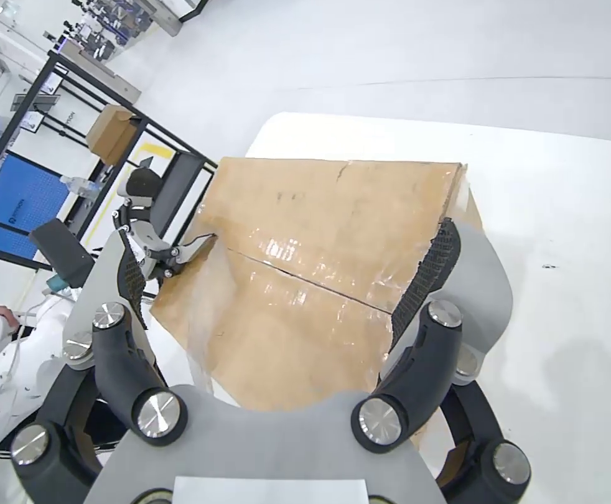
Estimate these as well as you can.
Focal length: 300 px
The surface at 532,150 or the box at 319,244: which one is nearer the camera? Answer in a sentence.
Checking the surface at 532,150 against the box at 319,244, the one with less depth is the box at 319,244.
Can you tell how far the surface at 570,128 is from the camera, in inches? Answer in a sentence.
The surface at 570,128 appears at a camera distance of 35 inches.
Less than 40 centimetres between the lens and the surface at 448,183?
yes
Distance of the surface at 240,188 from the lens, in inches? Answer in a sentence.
Seen from the camera, the surface at 240,188 lies at a depth of 14 inches.
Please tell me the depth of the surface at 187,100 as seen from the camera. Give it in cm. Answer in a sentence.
The surface at 187,100 appears at a camera distance of 270 centimetres.
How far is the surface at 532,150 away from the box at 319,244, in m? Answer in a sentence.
As the crow flies, the surface at 532,150 to the box at 319,244 is 0.28 metres.
